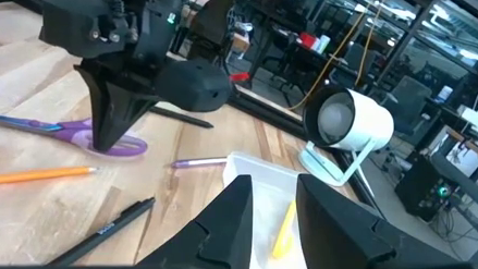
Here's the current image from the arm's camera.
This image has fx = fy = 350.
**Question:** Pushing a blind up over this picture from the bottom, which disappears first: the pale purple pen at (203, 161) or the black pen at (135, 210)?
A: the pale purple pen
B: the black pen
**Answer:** B: the black pen

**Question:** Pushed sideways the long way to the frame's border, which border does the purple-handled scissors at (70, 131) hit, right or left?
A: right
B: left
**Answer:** A: right

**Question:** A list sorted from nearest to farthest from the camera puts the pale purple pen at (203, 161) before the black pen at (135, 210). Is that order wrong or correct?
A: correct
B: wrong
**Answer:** B: wrong

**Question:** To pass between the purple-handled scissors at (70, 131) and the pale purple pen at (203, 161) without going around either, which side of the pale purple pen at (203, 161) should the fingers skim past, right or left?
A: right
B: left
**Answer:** B: left

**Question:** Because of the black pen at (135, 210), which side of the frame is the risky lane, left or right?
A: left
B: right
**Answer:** A: left

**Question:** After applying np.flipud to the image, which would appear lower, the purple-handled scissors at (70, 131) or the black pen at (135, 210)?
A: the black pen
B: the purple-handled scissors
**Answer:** B: the purple-handled scissors

